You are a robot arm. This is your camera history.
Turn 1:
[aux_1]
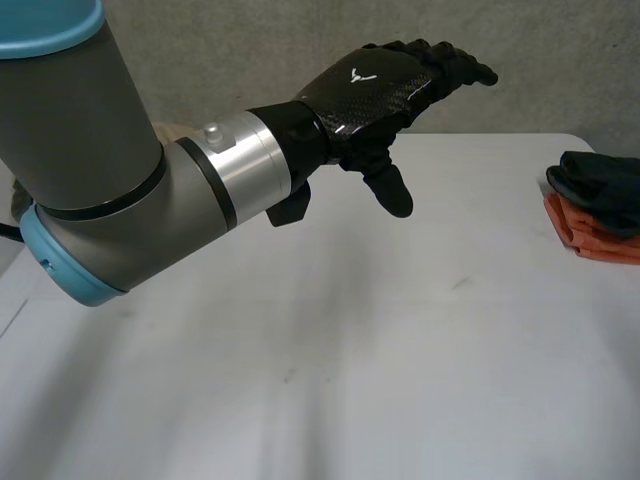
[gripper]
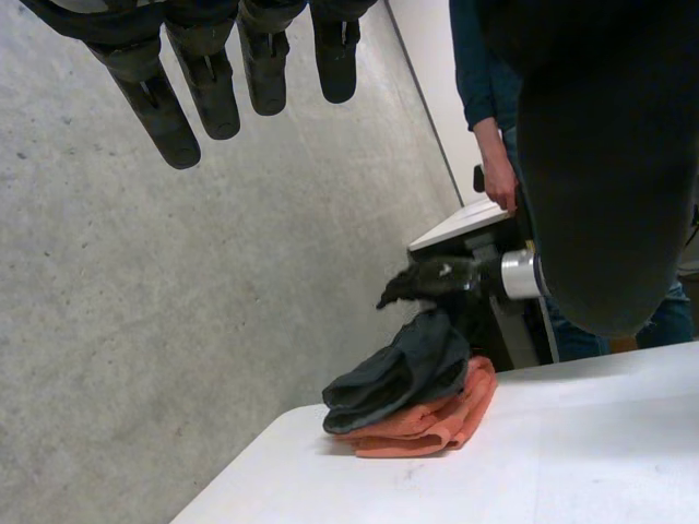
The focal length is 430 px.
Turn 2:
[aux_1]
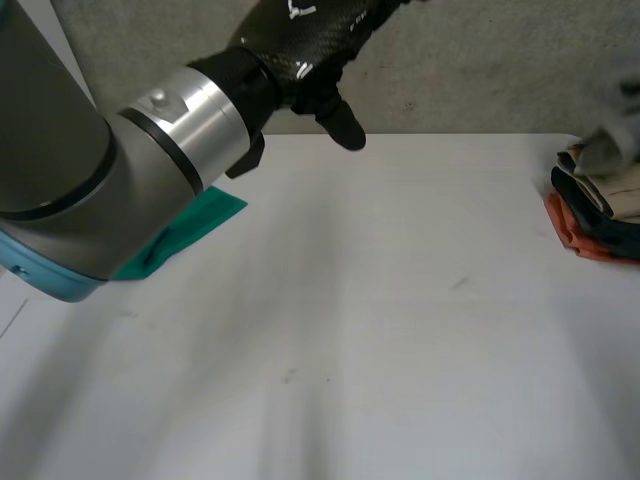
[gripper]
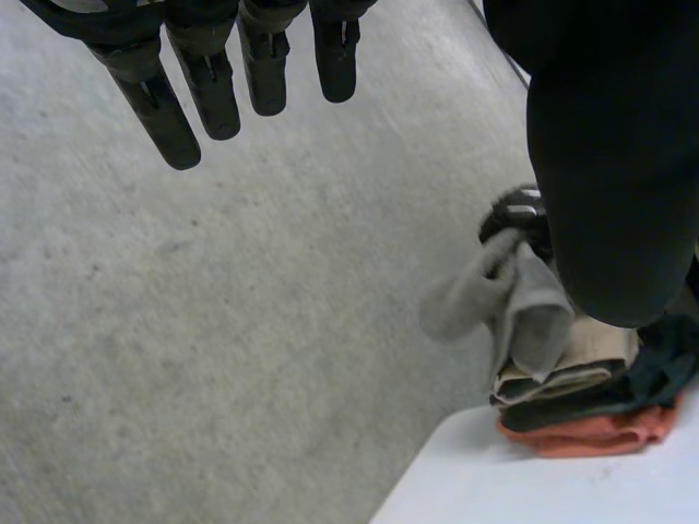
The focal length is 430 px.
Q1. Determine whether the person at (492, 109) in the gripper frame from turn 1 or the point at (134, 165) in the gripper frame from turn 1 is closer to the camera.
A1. The point at (134, 165) in the gripper frame from turn 1

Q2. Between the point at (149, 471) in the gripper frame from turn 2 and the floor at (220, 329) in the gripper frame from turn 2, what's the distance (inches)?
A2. 8.9 inches

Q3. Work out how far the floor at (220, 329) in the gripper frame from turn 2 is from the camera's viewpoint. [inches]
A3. 27.6 inches

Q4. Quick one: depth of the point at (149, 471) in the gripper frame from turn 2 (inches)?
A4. 21.9 inches

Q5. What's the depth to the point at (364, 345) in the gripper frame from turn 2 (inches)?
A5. 34.7 inches

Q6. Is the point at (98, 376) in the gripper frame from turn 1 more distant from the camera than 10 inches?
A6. Yes

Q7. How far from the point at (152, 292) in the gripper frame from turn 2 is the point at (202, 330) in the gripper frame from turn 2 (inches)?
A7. 3.8 inches

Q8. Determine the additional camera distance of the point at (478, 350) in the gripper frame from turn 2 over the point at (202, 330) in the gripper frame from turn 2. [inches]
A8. 17.4 inches

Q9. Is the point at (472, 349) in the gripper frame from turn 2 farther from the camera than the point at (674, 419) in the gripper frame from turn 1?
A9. Yes

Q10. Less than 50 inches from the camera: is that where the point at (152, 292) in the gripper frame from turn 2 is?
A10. Yes

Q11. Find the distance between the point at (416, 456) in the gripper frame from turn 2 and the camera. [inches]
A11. 33.0 inches

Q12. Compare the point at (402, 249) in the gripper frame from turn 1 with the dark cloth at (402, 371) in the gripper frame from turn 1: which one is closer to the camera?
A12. The dark cloth at (402, 371) in the gripper frame from turn 1

